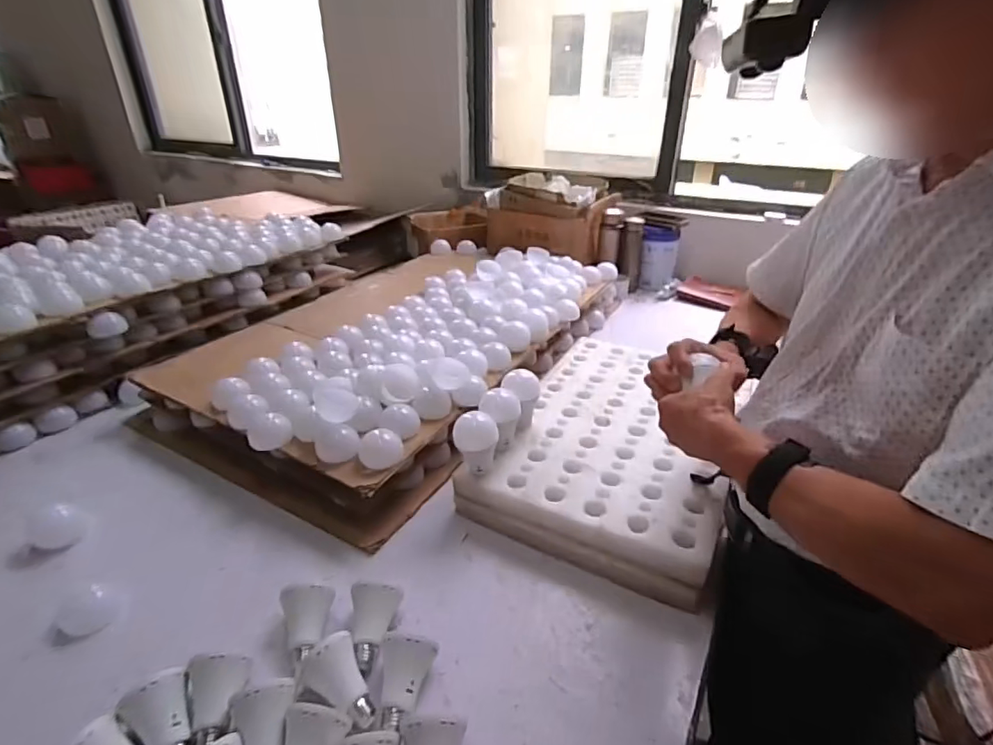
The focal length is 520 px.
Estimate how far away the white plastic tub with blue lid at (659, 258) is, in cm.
165.5
